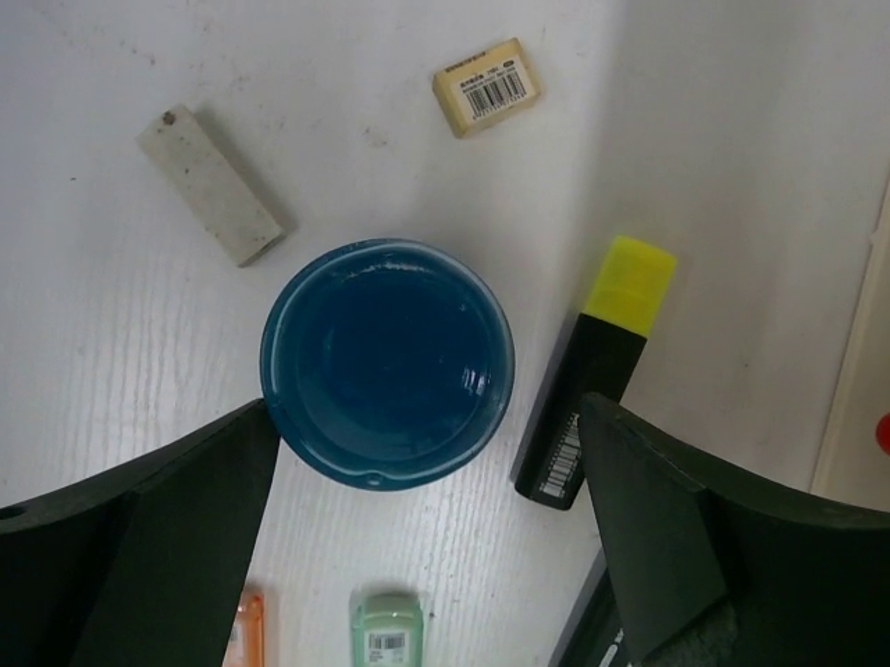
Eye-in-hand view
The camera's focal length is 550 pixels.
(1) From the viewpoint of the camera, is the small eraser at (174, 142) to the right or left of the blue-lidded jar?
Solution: left
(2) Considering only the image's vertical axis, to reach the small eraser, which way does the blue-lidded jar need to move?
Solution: up
